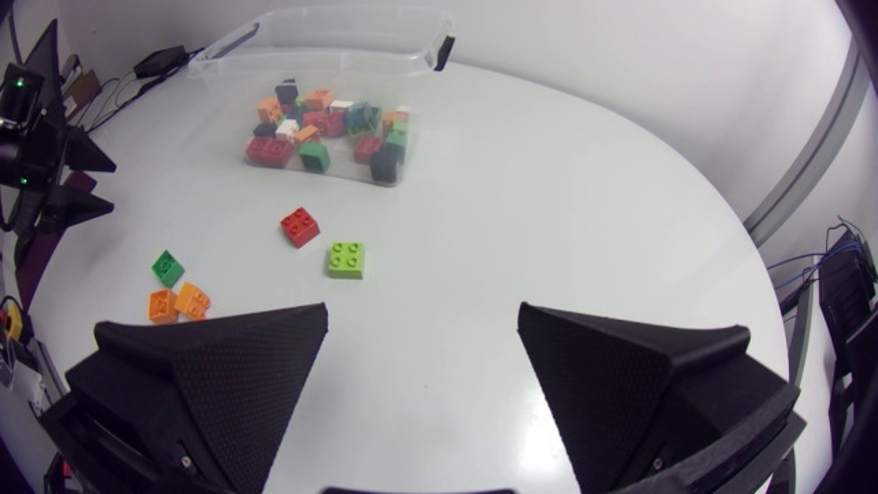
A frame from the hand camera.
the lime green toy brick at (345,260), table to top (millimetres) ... 22
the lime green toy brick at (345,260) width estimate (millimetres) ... 35
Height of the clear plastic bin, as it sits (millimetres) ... 179
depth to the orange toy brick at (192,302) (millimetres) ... 241
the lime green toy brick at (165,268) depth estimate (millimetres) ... 269
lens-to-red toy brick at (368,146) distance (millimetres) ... 322
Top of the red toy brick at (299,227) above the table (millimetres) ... 23
